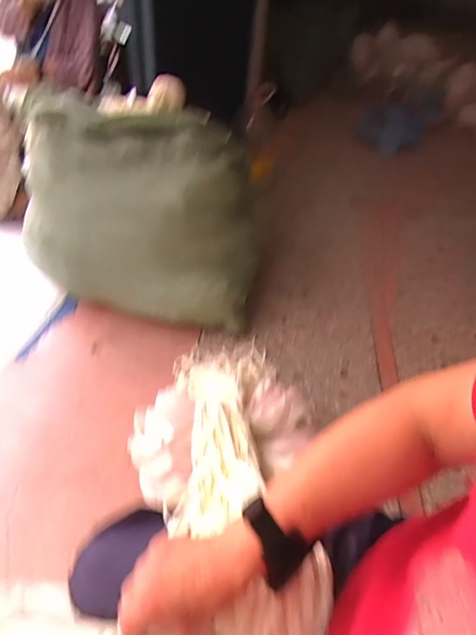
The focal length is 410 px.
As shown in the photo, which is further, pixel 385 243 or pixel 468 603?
pixel 385 243

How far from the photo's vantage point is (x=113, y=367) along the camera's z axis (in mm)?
1131

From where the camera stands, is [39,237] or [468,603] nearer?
[468,603]

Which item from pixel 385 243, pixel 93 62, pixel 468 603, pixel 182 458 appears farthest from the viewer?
pixel 385 243

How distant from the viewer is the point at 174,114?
101.4 centimetres

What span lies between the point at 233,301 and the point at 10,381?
2.088 feet

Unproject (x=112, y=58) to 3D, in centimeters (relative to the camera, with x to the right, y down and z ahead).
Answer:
(-43.6, -90.2, 141.8)

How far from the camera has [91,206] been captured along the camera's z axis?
1066 millimetres

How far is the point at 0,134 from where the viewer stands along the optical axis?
53.02 inches

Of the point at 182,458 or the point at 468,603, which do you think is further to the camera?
the point at 182,458

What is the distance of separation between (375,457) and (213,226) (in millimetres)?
881

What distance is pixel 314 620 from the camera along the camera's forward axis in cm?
37.7

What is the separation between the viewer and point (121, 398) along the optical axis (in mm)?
1097

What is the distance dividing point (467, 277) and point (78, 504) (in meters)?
1.58

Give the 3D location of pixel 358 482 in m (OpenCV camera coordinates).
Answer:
(0.095, 0.130, 0.322)

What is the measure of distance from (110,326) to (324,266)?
36.81 inches

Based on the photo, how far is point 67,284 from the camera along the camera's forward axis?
3.998ft

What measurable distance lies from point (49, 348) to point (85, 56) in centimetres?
102.7

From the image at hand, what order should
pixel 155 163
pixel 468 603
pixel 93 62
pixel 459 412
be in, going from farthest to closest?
pixel 93 62, pixel 155 163, pixel 459 412, pixel 468 603

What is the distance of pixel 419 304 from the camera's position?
1462mm

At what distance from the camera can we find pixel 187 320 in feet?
3.93

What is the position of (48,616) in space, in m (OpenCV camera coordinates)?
(-0.173, 0.274, 0.373)

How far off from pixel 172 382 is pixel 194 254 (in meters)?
0.36
